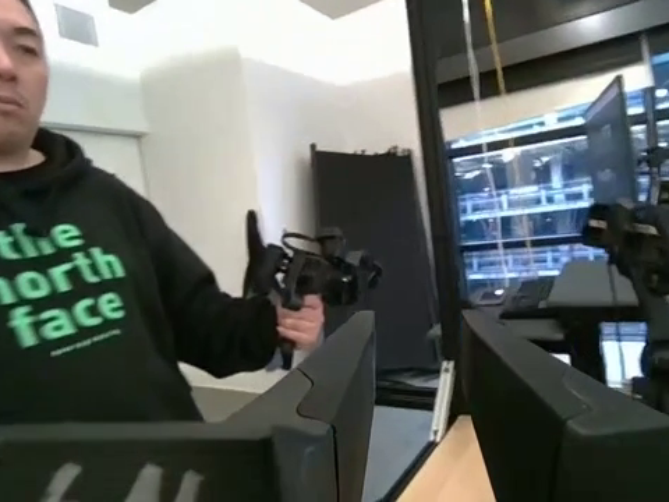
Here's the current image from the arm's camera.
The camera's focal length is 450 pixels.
Q1. depth of point <569, 318>
1: 104 cm 2: 193 cm
A1. 1

Q2. does point <159, 179> sit closer to the lens than point <590, 36> does
1: Yes 2: No
A2. 2

Q3. Need to know if point <360, 379> is further from the camera than point <137, 115>.
1: Yes 2: No
A3. 2

Q4. what is distance of point <379, 236> to the camera
1: 1246 cm 2: 541 cm 3: 821 cm 4: 356 cm
A4. 4

Q5. what's the real distance point <569, 318> to point <232, 67>
1: 166 cm 2: 280 cm
A5. 2

Q6. camera to point <232, 67> distance pls
1: 312 cm 2: 186 cm
A6. 1

